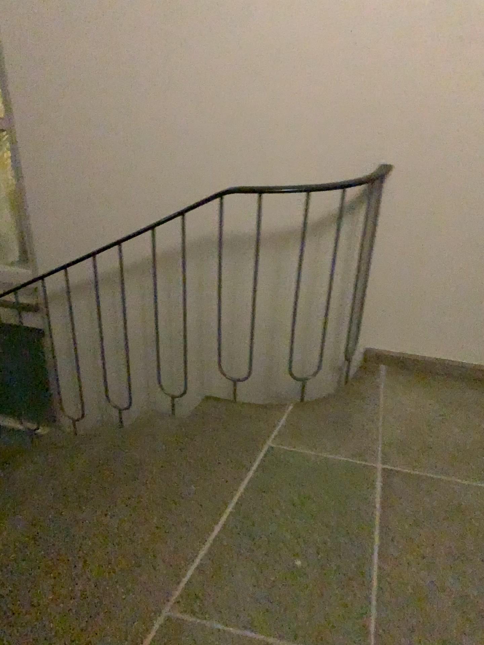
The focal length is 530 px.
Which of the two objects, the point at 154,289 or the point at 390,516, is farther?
the point at 154,289

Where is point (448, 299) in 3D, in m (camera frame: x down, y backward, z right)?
(-0.07, -2.30, 0.90)

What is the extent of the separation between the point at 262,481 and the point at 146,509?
15.8 inches

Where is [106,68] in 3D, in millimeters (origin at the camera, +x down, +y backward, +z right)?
(-1044, -2252, -570)

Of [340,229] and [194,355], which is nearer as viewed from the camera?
[340,229]

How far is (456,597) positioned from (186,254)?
160cm

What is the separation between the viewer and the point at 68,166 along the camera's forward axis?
8.28 ft

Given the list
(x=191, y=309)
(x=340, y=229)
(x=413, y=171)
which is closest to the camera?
(x=413, y=171)

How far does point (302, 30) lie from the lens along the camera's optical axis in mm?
1991

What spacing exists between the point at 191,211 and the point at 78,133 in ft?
2.12

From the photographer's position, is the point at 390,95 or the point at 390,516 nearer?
the point at 390,516

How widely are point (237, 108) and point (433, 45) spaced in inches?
30.1

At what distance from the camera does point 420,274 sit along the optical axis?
2.29m

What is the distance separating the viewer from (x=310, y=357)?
2447 millimetres

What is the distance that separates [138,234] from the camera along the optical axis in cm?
237

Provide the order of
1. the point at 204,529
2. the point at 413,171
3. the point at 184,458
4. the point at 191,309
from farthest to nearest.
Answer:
the point at 191,309
the point at 413,171
the point at 184,458
the point at 204,529

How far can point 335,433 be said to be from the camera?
2.09 meters

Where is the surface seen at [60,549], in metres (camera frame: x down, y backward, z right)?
(0.75, -1.72, -0.58)

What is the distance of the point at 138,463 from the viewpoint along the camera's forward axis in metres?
2.03

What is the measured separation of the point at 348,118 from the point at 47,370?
1.96m

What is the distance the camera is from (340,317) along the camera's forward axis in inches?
94.7

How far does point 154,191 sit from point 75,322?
2.95 ft

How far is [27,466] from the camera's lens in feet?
8.47
